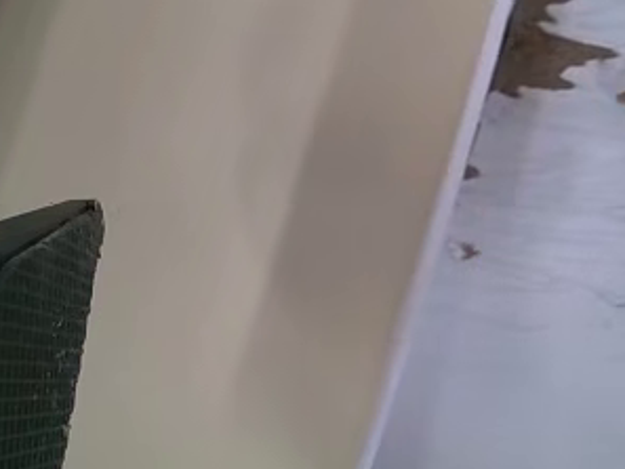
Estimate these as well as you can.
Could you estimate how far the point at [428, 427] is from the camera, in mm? 141 millimeters from the camera.
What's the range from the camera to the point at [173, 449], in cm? I'd estimate 14.4 centimeters.
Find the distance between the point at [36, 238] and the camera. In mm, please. It's about 84 millimeters away.
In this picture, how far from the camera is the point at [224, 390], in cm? About 14.4 centimeters.
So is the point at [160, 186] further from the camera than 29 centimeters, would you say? No
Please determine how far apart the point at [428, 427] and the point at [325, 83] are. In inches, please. They're about 2.4 inches apart.
